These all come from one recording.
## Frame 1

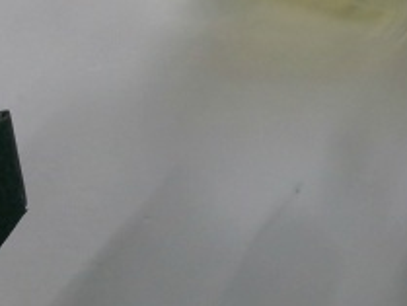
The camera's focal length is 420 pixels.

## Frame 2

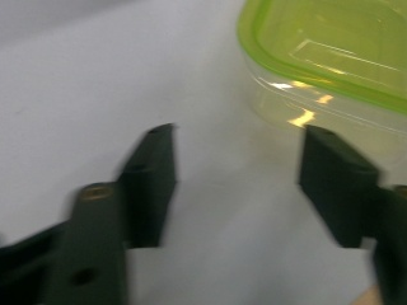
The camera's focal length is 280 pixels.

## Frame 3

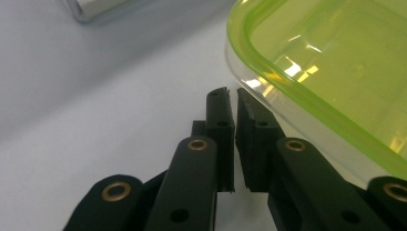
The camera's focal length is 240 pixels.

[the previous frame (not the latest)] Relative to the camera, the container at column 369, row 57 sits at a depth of 16.7 cm.
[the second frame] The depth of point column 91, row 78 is 15.4 cm.
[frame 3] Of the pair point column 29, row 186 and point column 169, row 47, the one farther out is point column 169, row 47.
